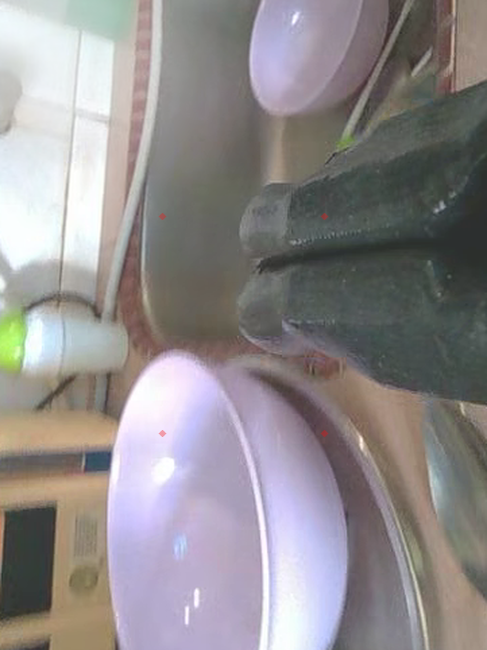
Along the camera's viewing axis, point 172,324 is 44 cm out.
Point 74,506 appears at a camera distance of 36 cm.
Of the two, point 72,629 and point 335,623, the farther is point 72,629.
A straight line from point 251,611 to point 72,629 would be 19 cm long.
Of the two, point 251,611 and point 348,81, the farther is point 348,81.
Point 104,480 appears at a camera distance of 37 cm.
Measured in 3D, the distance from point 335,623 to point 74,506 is 23 cm.
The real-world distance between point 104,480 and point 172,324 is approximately 13 cm.
